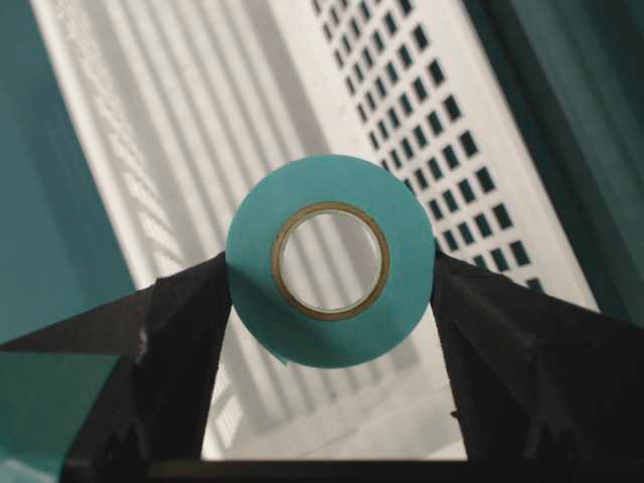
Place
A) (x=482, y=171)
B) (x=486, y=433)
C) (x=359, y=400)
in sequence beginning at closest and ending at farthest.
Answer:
(x=486, y=433)
(x=482, y=171)
(x=359, y=400)

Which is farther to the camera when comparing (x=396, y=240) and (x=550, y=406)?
(x=396, y=240)

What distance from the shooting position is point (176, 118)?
13.40 inches

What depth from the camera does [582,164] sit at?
1.155 ft

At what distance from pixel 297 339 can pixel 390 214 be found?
37 mm

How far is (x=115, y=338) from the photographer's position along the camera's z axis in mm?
95

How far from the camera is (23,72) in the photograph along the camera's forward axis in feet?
1.101

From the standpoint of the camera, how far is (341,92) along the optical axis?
351mm

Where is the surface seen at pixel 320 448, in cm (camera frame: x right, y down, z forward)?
(0.1, 8.3, 27.3)

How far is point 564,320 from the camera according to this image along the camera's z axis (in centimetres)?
10.5

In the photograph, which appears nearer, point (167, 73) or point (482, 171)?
point (482, 171)

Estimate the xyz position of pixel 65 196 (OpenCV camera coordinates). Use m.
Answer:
(-0.127, -0.027, 0.328)

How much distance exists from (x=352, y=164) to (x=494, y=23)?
0.831ft

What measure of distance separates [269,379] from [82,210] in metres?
0.127

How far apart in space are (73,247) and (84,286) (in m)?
0.020

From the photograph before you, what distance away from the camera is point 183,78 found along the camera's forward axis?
34.5 centimetres

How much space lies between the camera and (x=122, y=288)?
325 mm

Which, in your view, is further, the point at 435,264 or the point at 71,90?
the point at 71,90

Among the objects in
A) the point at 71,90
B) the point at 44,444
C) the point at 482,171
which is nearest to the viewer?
the point at 44,444

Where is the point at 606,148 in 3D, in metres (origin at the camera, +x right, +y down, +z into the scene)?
(0.152, -0.054, 0.343)

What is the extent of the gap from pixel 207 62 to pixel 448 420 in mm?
222

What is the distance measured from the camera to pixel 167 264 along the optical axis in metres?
0.255

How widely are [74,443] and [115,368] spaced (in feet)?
0.035
